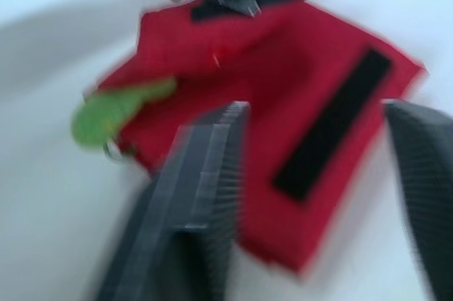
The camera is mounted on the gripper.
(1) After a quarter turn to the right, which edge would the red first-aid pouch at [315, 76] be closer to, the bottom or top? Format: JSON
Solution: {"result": "bottom"}
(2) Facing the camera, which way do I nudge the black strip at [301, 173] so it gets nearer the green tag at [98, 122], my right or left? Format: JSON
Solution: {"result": "right"}
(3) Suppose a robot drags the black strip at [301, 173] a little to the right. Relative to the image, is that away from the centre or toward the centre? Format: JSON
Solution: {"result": "away from the centre"}
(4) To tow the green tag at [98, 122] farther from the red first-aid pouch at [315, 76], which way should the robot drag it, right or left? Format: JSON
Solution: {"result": "left"}
